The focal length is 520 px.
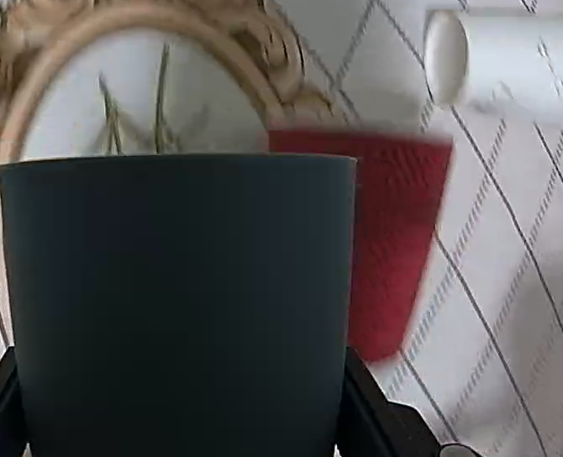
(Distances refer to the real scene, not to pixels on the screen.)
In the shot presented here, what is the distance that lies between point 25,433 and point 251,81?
8.36 inches

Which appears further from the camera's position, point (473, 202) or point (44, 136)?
point (473, 202)

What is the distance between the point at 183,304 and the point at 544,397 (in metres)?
0.389

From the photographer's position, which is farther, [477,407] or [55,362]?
[477,407]

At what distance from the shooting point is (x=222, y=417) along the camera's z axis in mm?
81

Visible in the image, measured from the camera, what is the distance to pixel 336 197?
0.089 meters

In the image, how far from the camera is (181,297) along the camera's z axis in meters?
0.076

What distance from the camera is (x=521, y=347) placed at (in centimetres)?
34.8

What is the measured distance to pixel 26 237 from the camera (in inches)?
3.12

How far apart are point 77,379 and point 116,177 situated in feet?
0.117

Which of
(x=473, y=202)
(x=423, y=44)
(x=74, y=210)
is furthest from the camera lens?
(x=473, y=202)

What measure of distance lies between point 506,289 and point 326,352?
28.9 centimetres

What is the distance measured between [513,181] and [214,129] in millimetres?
212

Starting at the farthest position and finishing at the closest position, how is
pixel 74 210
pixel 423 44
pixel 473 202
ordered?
pixel 473 202 → pixel 423 44 → pixel 74 210

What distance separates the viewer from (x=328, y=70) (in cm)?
27.8

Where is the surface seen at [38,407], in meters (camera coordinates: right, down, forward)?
(-0.045, 0.035, 0.086)

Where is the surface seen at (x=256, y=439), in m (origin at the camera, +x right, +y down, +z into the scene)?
(-0.003, 0.037, 0.085)

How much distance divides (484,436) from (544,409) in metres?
0.067

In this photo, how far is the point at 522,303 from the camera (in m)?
0.345

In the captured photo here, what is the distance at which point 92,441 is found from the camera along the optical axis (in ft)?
0.267

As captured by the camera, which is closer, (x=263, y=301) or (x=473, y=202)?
(x=263, y=301)

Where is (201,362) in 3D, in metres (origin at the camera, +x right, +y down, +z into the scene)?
(-0.012, 0.021, 0.079)

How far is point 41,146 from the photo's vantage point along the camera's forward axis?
0.788ft
